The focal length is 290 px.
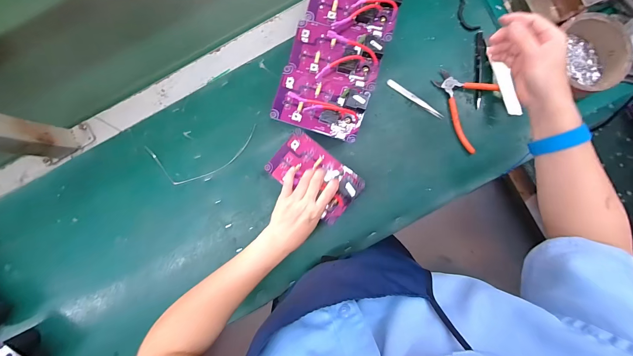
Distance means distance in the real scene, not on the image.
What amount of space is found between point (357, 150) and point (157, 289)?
1.389ft

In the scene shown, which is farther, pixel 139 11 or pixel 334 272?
pixel 139 11

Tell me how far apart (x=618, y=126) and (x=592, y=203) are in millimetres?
1067

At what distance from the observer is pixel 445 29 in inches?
20.08

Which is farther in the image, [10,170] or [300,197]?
[10,170]

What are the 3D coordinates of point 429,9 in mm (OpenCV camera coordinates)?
(201, -302, 510)

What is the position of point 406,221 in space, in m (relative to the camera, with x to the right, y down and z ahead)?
(0.159, 0.077, 0.505)

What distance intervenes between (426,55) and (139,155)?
0.538m

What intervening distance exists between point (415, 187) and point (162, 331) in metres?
0.421

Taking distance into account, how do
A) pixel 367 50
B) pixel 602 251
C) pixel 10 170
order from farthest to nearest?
pixel 10 170 → pixel 367 50 → pixel 602 251

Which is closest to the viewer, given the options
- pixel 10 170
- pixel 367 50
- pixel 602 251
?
pixel 602 251

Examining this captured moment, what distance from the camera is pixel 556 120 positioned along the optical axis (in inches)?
13.06

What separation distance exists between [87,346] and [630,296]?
73.8 centimetres

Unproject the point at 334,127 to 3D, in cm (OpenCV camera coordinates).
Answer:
(2.8, -8.0, 44.9)

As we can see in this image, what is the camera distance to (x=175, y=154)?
51.0cm

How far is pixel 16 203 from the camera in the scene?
509mm

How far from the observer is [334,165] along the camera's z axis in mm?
446

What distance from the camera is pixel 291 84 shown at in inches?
17.31

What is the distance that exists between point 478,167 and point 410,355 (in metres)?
0.379

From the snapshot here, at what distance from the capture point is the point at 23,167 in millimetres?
507

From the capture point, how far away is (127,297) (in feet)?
1.621

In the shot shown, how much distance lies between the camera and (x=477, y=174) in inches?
19.56

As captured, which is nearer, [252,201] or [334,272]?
[334,272]
